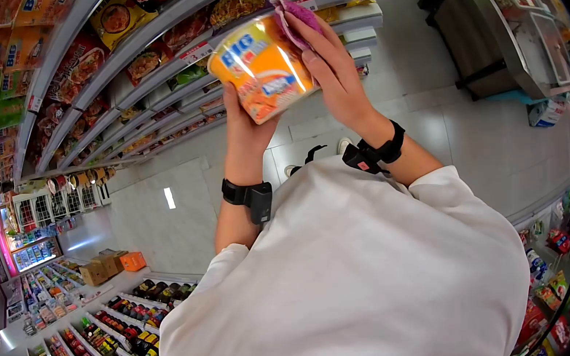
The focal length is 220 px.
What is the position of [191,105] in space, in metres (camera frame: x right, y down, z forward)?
(-0.405, -0.318, 0.879)

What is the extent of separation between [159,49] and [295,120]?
3.294 feet

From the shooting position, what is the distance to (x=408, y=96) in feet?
3.646

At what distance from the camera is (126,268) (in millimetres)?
1794

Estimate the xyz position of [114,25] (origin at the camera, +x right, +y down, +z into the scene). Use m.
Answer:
(-0.319, -0.295, 0.255)

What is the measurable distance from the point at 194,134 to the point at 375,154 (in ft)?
4.228

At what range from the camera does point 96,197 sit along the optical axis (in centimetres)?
171.9

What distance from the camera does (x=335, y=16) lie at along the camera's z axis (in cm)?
49.1

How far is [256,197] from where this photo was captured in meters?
0.337

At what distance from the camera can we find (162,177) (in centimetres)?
182.8

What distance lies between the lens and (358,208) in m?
0.280

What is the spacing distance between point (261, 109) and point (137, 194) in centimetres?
214.3

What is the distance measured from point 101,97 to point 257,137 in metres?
0.632

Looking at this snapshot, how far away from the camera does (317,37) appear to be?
0.214 m

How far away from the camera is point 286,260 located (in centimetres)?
26.3

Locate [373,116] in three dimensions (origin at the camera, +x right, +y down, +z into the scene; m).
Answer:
(0.118, -0.081, 0.273)
